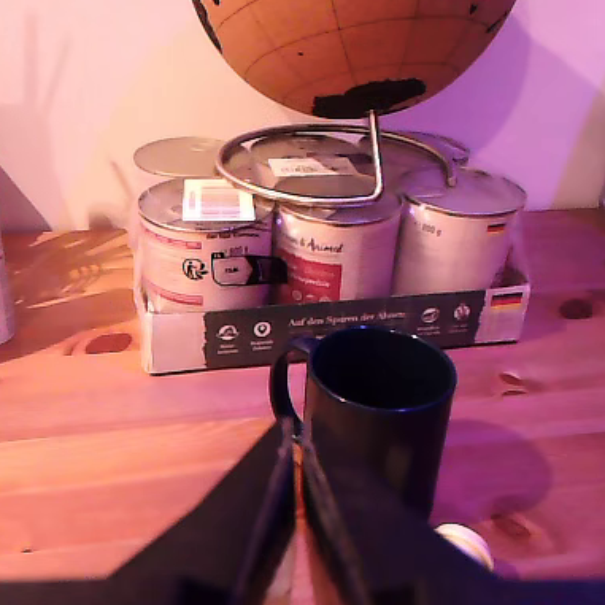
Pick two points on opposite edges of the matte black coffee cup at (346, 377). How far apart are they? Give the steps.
Real size ≈ 10.7 cm
Opposite edges: (290, 340), (443, 440)
Size in the image = √((443 - 290)² + (440 - 340)²) = 183 px
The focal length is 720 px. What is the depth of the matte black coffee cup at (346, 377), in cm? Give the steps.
Depth = focal length × real size / size in the image = 720 × 10.7 / 183 = 42.1 cm
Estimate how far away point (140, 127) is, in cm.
71.3
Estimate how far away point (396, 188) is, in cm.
56.0
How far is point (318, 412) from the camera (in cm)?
39.1
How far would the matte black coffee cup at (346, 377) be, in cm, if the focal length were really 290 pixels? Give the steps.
Depth = focal length × real size / size in the image = 290 × 10.7 / 183 = 17.0 cm
